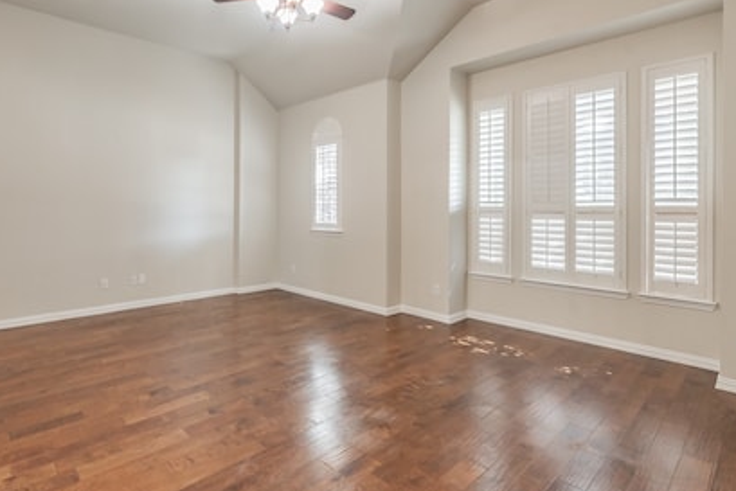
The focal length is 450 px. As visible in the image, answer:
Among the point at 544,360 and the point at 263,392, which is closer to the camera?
the point at 263,392

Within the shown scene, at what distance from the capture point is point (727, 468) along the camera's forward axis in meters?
2.78

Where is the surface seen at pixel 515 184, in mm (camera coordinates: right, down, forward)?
(1544, -700, 5219)

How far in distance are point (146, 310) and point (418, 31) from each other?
15.1ft

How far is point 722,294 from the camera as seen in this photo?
3.92 metres

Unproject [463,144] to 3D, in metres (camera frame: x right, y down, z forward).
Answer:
(1.06, -1.22, 5.50)

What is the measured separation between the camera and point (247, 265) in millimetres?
6708

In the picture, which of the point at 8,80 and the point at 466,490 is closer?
the point at 466,490

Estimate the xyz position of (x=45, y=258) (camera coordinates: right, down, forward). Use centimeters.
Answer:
(-365, 15, 454)

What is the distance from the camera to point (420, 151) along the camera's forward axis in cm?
559

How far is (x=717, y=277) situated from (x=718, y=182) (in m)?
0.77

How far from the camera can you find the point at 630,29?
4.31 metres

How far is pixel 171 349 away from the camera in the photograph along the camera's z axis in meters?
4.00

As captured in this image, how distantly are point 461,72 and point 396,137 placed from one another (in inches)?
41.3

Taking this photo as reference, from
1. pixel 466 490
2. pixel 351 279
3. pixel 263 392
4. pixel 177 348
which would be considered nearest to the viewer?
pixel 466 490

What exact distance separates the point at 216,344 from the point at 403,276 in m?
2.56

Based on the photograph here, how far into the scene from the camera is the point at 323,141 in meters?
6.38

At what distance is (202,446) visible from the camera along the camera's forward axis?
8.16 ft

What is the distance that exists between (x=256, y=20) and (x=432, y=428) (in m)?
4.53

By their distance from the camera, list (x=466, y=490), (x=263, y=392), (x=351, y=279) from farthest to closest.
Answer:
(x=351, y=279) → (x=263, y=392) → (x=466, y=490)

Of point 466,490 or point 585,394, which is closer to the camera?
point 466,490

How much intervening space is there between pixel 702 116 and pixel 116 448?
498 centimetres

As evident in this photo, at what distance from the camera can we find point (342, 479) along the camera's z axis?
2334mm
